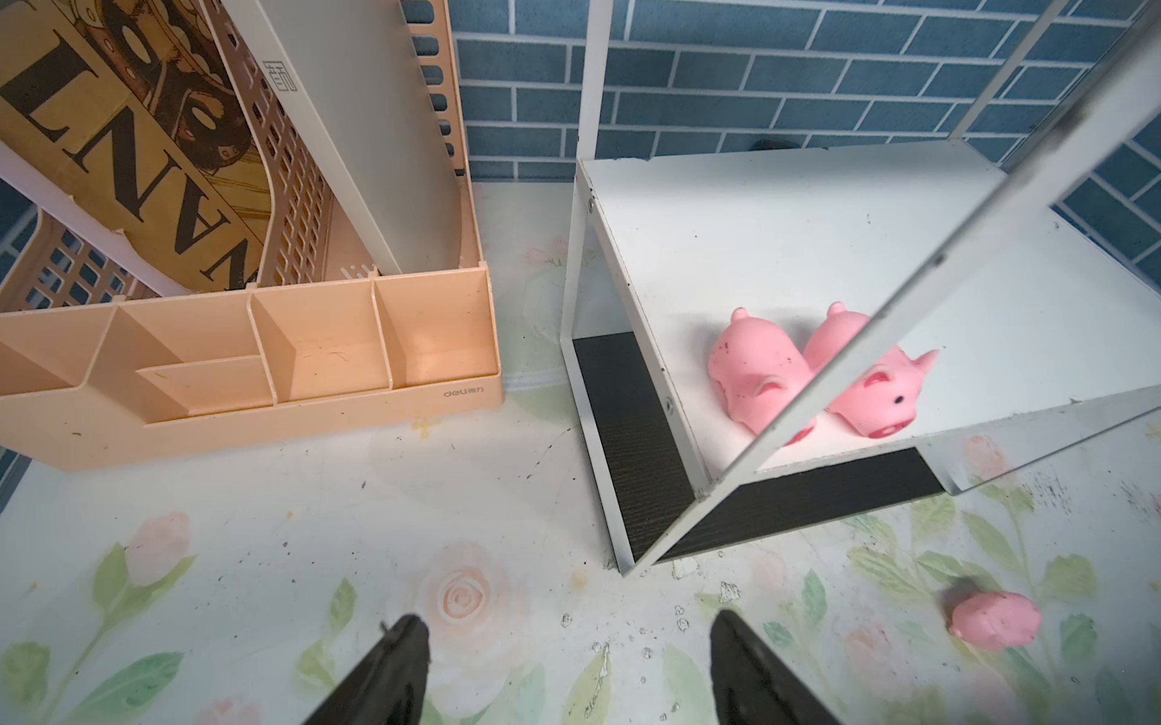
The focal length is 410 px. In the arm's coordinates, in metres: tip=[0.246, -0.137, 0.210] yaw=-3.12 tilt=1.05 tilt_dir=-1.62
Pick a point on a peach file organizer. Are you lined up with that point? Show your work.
Peach file organizer: at (252, 376)
Going straight down, the gripper lands at: (534, 653)
Error right in the picture ≈ -0.210 m
Error up in the picture ≈ 0.160 m
Picture right, in the arm's axes = (cos(yaw), sin(yaw)) = (cos(-3.12), sin(-3.12)) = (-1.000, -0.022)
Picture up, in the arm's axes = (-sin(yaw), cos(yaw)) = (0.022, -1.000)
Move = error right × picture right + error up × picture up = -0.210 × (-1.000, -0.022) + 0.160 × (0.022, -1.000) = (0.214, -0.155) m
New position = tip + move = (0.246, -0.137) + (0.214, -0.155) = (0.460, -0.292) m
Length of the move = √(0.214² + (-0.155)²) = 0.264 m
Lined up (within 0.02 m)? 0.264 ≥ 0.02, so no
